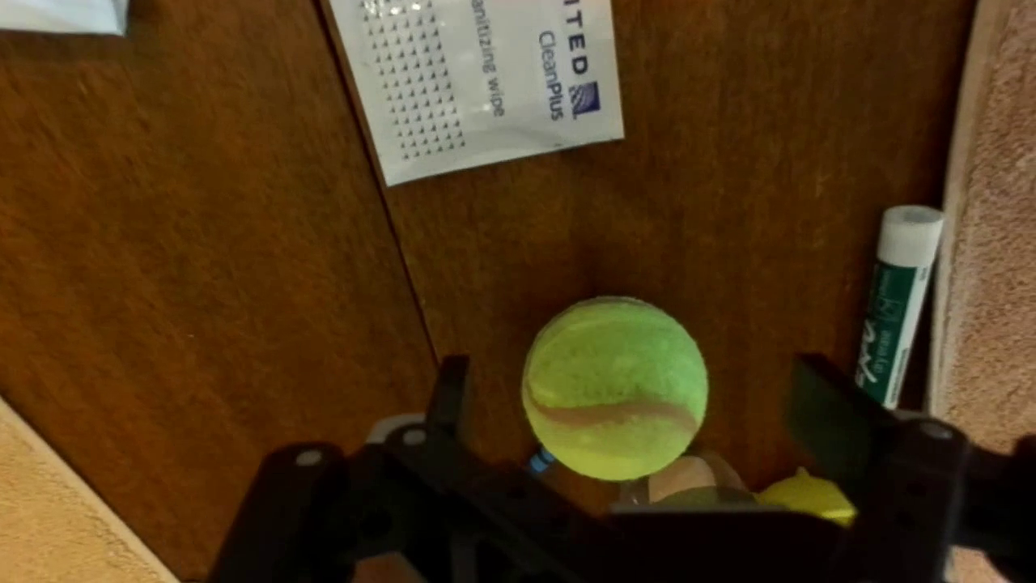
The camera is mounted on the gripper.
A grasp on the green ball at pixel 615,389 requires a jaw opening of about 6 cm.
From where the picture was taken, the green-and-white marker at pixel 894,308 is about 22 cm away.
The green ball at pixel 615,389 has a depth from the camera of 18 cm.
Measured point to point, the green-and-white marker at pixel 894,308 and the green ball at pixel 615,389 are 12 cm apart.
